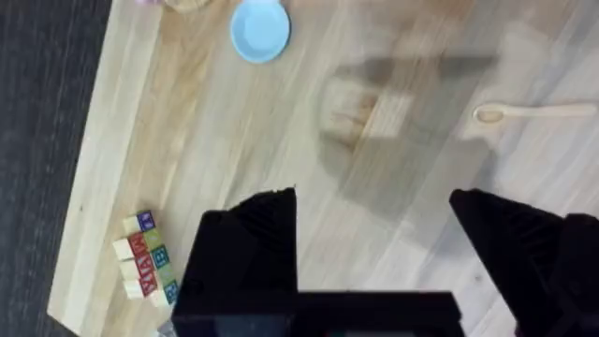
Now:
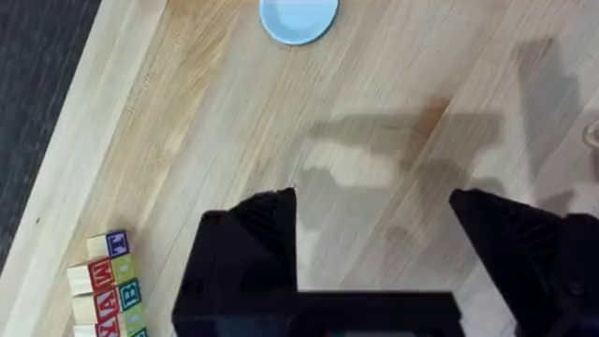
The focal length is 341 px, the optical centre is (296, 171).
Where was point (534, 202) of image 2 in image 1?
[440, 169]
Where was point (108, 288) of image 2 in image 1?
[144, 254]
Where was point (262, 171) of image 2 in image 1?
[247, 160]
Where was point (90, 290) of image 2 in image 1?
[131, 256]
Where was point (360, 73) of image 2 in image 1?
[311, 81]
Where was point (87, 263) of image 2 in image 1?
[126, 237]
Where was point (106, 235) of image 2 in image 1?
[136, 215]
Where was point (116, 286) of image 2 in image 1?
[149, 252]
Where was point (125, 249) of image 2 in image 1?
[152, 224]
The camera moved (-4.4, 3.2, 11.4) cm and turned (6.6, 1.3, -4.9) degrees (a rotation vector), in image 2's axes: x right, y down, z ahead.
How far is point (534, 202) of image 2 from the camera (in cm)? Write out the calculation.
Match in image 1: (440, 169)
Lens distortion: small
Corrected for the turn = (440, 169) rotated by (-6.6, -1.3, 4.9) degrees = (430, 220)
Disparity in x = 430 - 534 = -104 px
Pixels from centre = 430 - 296 = 134 px
Depth = (focal length · move right - pixels from centre · move ahead) / disparity = (341 · (-4.4) - 134 · 11.4) / (-104) = (-1500.4 - 1527.6) / (-104) = -3028 / (-104) = 29.1 cm
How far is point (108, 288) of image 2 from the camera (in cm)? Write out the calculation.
Match in image 1: (144, 254)
Lens distortion: small
Corrected for the turn = (144, 254) rotated by (-6.6, -1.3, 4.9) degrees = (121, 284)
Disparity in x = 121 - 108 = 13 px
Pixels from centre = 121 - 296 = -175 px
Depth = (focal length · move right - pixels from centre · move ahead) / disparity = (341 · (-4.4) - (-175) · 11.4) / 13 = (-1500.4 - (-1995)) / 13 = 494.6 / 13 = 38.0 cm
